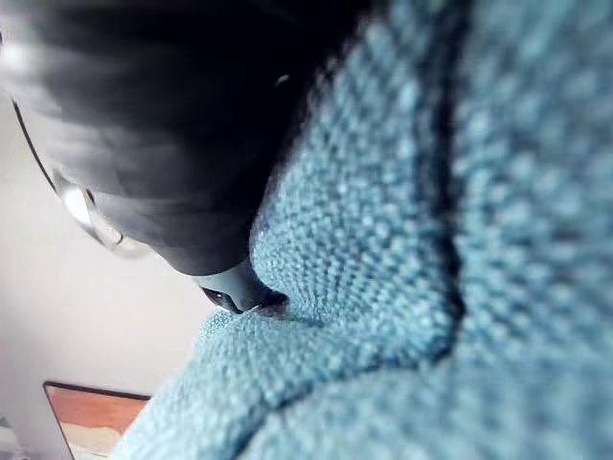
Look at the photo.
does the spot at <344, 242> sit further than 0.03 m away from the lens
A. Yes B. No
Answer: A. Yes
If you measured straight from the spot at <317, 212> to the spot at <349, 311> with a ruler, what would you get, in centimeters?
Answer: 2.3 cm
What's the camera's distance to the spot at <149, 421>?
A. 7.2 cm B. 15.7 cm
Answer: A. 7.2 cm
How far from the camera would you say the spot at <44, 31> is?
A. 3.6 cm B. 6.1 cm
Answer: A. 3.6 cm
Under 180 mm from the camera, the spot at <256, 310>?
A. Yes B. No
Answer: A. Yes
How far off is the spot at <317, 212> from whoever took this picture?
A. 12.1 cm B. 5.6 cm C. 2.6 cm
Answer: B. 5.6 cm
